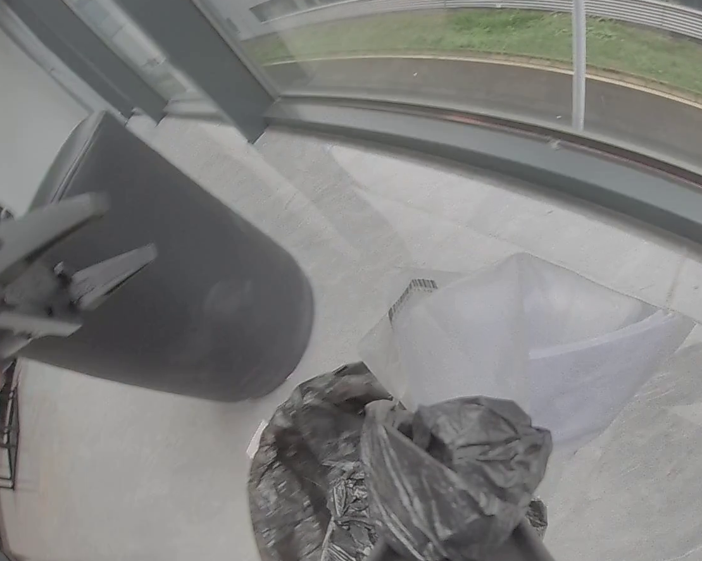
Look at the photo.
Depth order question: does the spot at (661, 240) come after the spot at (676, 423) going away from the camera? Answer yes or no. yes
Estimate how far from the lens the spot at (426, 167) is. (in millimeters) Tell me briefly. Maybe 638mm.
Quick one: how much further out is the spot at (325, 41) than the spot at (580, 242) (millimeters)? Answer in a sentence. Depth difference is 225mm.
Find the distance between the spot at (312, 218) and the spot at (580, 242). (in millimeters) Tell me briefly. Approximately 547mm.
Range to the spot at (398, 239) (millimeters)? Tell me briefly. Maybe 598mm.
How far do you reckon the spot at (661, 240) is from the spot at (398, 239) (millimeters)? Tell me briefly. approx 447mm
